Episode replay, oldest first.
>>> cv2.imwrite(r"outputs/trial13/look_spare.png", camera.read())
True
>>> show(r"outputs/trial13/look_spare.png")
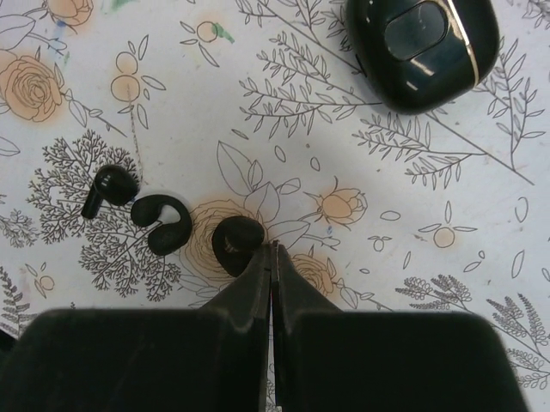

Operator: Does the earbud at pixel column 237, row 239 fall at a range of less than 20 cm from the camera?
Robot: Yes
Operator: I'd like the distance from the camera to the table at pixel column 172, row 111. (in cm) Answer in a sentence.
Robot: The camera is 14.3 cm from the table at pixel column 172, row 111.
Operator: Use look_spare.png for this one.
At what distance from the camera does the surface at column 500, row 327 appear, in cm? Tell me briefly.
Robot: 15.3 cm or so.
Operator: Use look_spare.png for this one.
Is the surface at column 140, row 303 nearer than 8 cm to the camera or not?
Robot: No
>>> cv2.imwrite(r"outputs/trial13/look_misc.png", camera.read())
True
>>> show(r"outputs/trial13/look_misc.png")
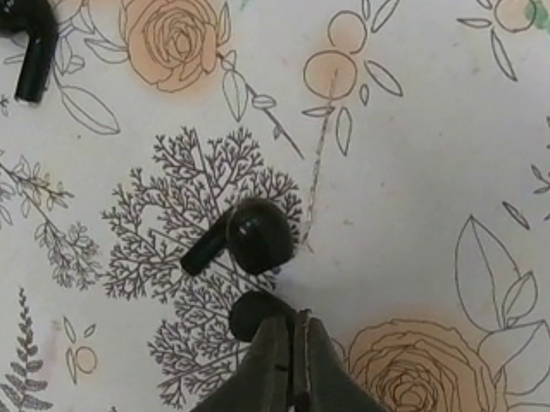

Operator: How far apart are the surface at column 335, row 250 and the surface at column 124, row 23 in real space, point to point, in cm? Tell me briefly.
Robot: It's about 7.9 cm.
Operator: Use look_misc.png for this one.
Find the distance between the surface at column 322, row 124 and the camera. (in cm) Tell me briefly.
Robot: The surface at column 322, row 124 sits about 15.9 cm away.
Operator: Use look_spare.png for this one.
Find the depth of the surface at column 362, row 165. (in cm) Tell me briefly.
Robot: The surface at column 362, row 165 sits about 14.3 cm away.
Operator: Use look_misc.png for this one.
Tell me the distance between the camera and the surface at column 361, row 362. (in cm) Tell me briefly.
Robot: It's roughly 15.8 cm from the lens.
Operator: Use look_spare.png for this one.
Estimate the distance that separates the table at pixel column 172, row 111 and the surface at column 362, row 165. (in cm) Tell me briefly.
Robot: I get 8.4 cm.
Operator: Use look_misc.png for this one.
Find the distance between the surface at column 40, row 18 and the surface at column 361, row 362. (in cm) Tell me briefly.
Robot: Close to 11.9 cm.
